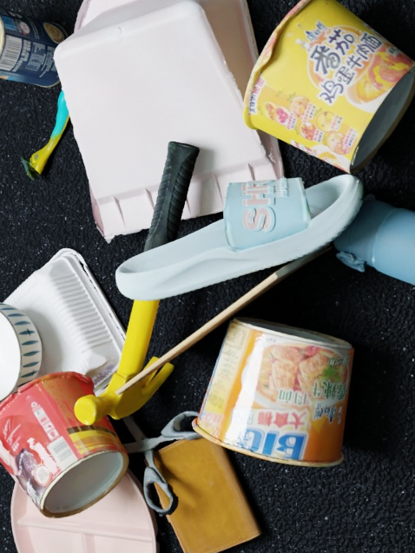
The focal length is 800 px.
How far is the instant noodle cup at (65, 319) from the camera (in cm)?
95.2
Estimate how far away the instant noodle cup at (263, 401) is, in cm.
76.4
